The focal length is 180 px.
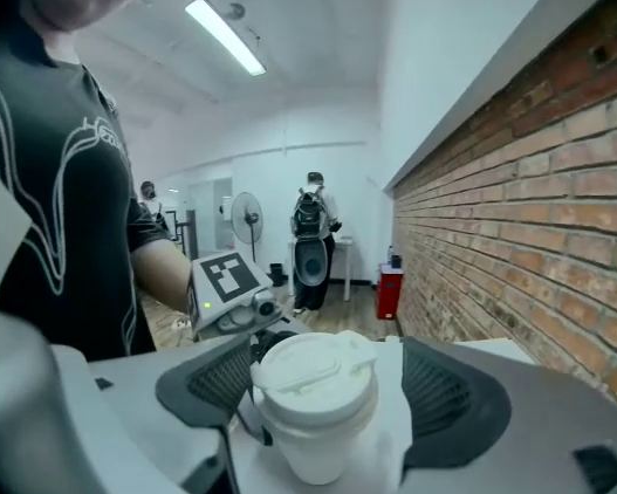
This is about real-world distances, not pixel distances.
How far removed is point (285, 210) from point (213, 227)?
1.591 m

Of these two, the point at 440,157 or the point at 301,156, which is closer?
the point at 440,157

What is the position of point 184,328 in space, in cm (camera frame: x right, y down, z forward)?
(-130.5, 83.8, 156.4)

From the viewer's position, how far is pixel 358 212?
236.2 cm

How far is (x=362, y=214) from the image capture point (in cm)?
235.2

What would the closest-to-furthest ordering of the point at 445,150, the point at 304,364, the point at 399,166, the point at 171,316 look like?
the point at 304,364 < the point at 445,150 < the point at 399,166 < the point at 171,316

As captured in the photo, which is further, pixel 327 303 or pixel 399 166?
pixel 327 303

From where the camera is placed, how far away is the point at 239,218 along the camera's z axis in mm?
2656

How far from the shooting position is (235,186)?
2.848 meters

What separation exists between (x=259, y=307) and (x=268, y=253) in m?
2.709

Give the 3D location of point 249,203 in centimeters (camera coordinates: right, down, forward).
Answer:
(-89.6, -66.4, 260.2)

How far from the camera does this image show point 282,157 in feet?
8.363

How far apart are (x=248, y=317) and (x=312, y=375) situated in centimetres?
10.7

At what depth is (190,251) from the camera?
9.715ft

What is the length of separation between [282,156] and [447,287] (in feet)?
8.777

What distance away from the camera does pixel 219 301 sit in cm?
16.6

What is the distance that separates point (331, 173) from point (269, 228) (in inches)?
49.84

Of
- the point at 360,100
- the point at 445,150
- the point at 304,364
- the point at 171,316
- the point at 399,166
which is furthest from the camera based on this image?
the point at 360,100

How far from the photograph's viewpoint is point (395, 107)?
113.8 centimetres

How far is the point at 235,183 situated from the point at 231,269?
3.092 meters

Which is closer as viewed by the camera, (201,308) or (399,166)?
(201,308)

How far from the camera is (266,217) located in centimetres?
276.3

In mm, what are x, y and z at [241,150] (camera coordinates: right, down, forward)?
(-1155, -1631, 2717)
